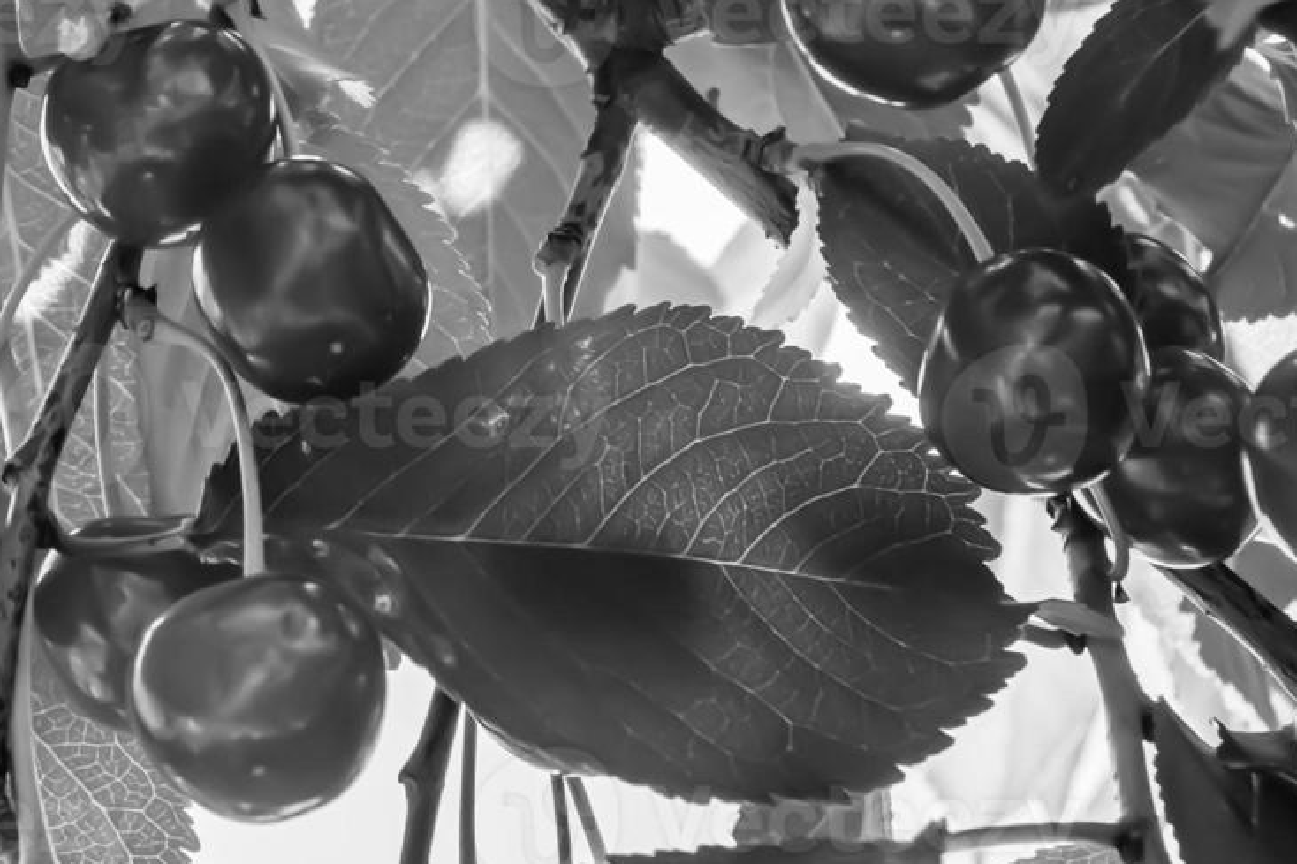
[INFO] the green leaf seen at (661, 557) distance to camera (cm): 24.2
[INFO] the green leaf seen at (661, 557) est. width (cm): 3.5
[INFO] length estimate for the green leaf seen at (661, 557) (cm): 5.9
